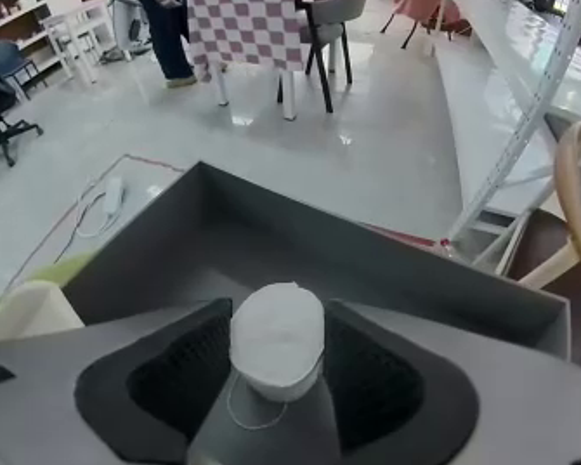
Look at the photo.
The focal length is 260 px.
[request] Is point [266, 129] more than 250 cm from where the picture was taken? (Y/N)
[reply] N.
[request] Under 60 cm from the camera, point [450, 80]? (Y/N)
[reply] N.
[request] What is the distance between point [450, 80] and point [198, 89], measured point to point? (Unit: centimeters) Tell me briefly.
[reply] Roughly 184 cm in a straight line.
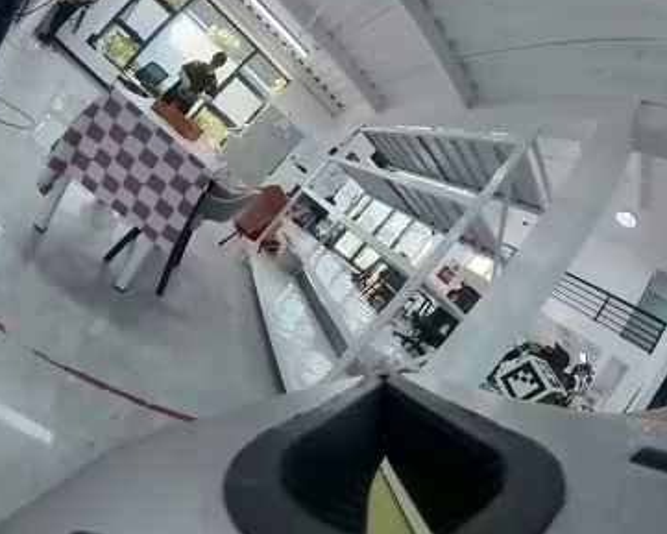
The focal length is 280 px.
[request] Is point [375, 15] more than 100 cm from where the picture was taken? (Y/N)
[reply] Y.
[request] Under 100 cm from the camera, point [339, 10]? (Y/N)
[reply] N.
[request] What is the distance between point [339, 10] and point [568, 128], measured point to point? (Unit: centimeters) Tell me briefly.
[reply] Roughly 297 cm in a straight line.
